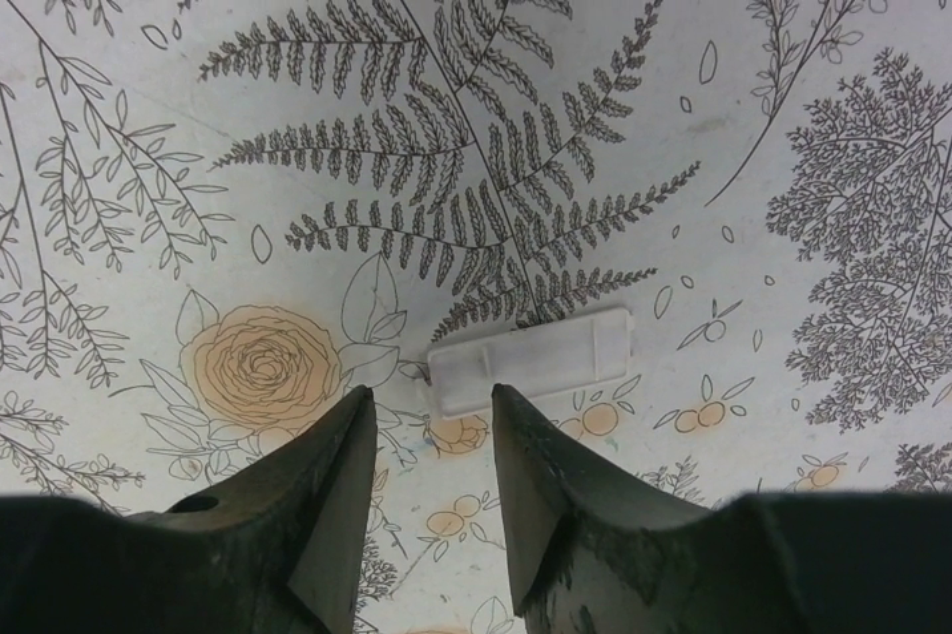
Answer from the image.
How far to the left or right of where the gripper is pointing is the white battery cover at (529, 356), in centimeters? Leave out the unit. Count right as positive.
2.6

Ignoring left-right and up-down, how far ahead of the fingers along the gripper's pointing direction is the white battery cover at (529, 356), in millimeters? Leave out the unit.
11

